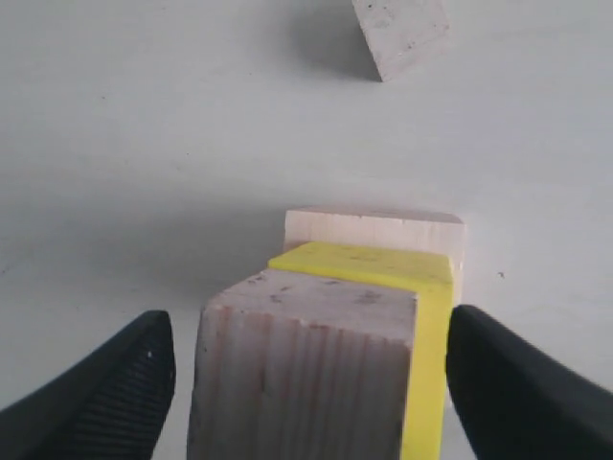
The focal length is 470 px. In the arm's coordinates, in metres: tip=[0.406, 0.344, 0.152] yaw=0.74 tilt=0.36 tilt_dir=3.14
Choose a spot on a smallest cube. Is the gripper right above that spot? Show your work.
Smallest cube: pixel (401, 36)
Spot straight below the gripper: (311, 343)
Error right in the image ≈ 0.010 m
Error up in the image ≈ 0.109 m
Image right, in the arm's axes = (cos(yaw), sin(yaw)) = (cos(0.74), sin(0.74)) = (0.738, 0.674)
Image up, in the arm's axes = (-sin(yaw), cos(yaw)) = (-0.674, 0.738)
Move = error right · image right + error up · image up = 0.010 · (0.738, 0.674) + 0.109 · (-0.674, 0.738) = (-0.066, 0.087) m
New position = tip + move = (0.406, 0.344) + (-0.066, 0.087) = (0.340, 0.431) m
Distance to move = √((-0.066)² + 0.087²) = 0.109 m
Lined up (within 0.02 m)? 0.109 ≥ 0.02, so no
